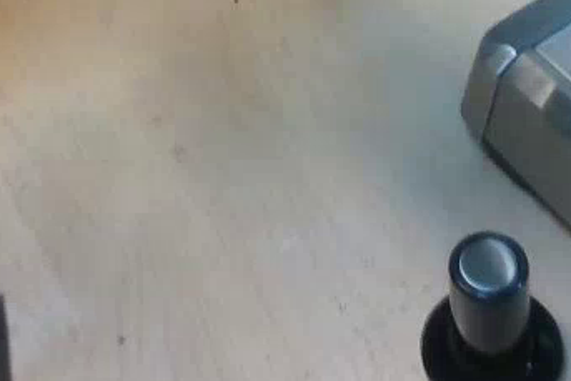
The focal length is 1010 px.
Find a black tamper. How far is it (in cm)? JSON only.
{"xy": [491, 348], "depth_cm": 34.0}
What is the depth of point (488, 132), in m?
0.407
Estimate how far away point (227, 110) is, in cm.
46.1
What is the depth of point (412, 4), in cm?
48.3
